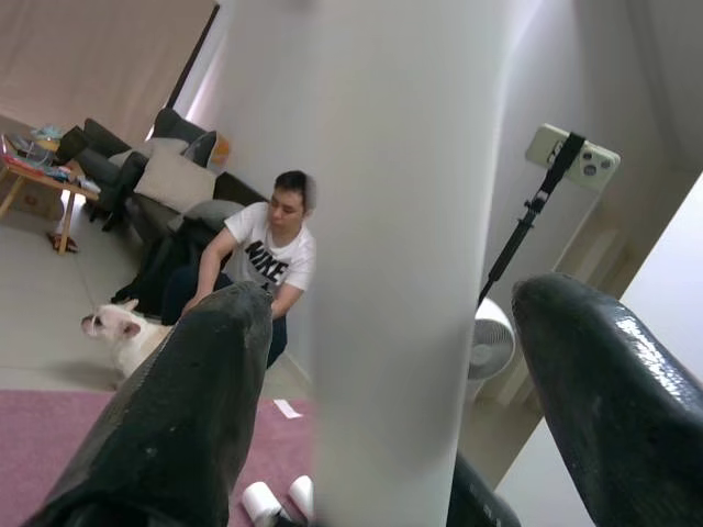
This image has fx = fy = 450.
- viewer distance to point (x=255, y=272): 108 centimetres
- point (x=598, y=374) z-depth: 7 centimetres
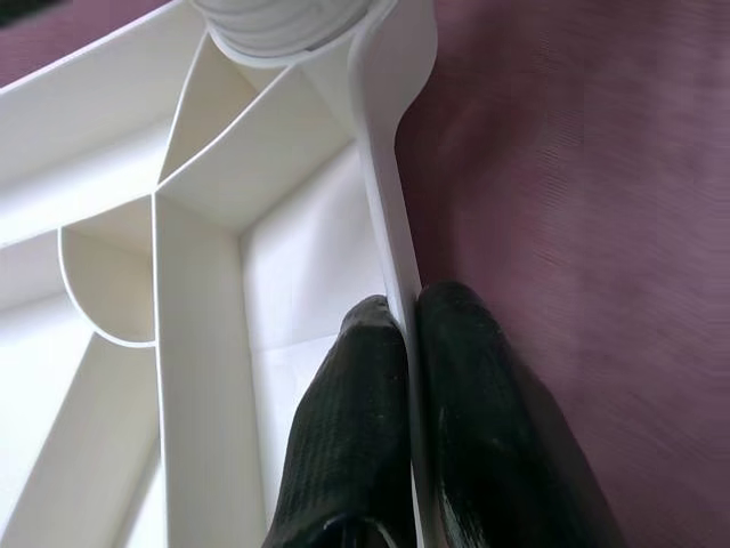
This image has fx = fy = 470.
- viewer distance to point (x=257, y=61): 11 centimetres
- point (x=467, y=392) z-depth: 6 centimetres
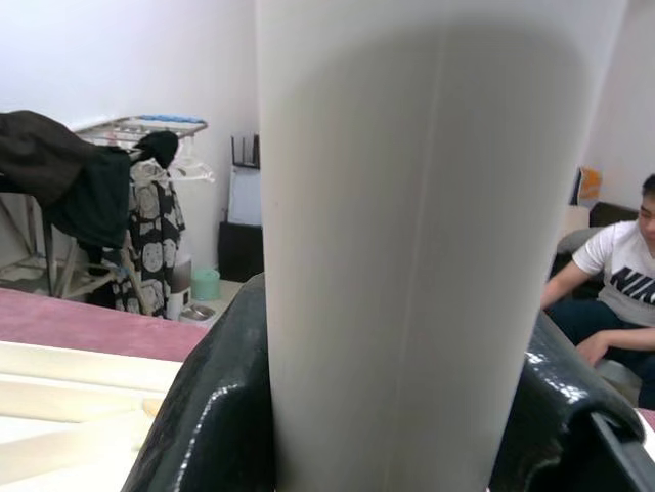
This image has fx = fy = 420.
- viewer distance to point (x=576, y=65): 6 centimetres
- point (x=548, y=152) z-depth: 6 centimetres
